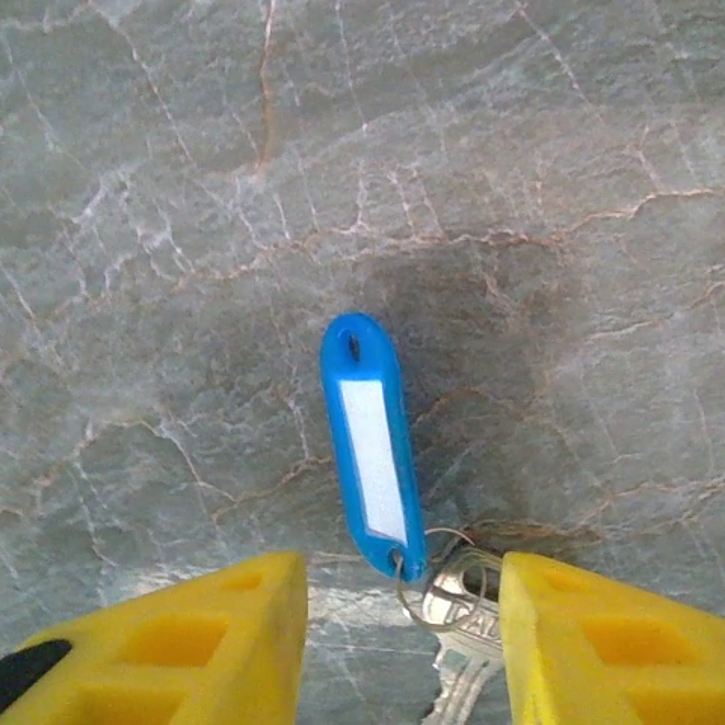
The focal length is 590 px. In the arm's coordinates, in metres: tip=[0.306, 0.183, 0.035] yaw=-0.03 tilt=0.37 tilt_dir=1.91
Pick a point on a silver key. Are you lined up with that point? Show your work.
Silver key: pixel (468, 657)
Where the gripper would land: (415, 544)
Offset right in the picture ~ 0.010 m
Offset up in the picture ~ -0.026 m
Picture right, in the arm's axes = (cos(yaw), sin(yaw)) = (cos(-0.03), sin(-0.03)) = (1.000, -0.030)
Picture up, in the arm's axes = (-sin(yaw), cos(yaw)) = (0.030, 1.000)
Move = offset right * picture right + offset up * picture up = 0.010 * (1.000, -0.030) + (-0.026) * (0.030, 1.000) = (0.009, -0.026) m
Goal = tip + move = (0.306, 0.183) + (0.009, -0.026) = (0.315, 0.157) m
Distance to move = sqrt(0.009**2 + (-0.026)**2) = 0.028 m
Lined up (within 0.02 m)? 0.028 >= 0.02, so no
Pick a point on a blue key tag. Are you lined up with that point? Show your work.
Blue key tag: pixel (358, 358)
Where the gripper would land: (415, 544)
Offset right in the picture ~ -0.008 m
Offset up in the picture ~ 0.035 m
Picture right, in the arm's axes = (cos(yaw), sin(yaw)) = (cos(-0.03), sin(-0.03)) = (1.000, -0.030)
Picture up, in the arm's axes = (-sin(yaw), cos(yaw)) = (0.030, 1.000)
Move = offset right * picture right + offset up * picture up = -0.008 * (1.000, -0.030) + 0.035 * (0.030, 1.000) = (-0.007, 0.035) m
Goal = tip + move = (0.306, 0.183) + (-0.007, 0.035) = (0.299, 0.218) m
Distance to move = sqrt((-0.007)**2 + 0.035**2) = 0.036 m
Lined up (within 0.02 m)? 0.036 >= 0.02, so no
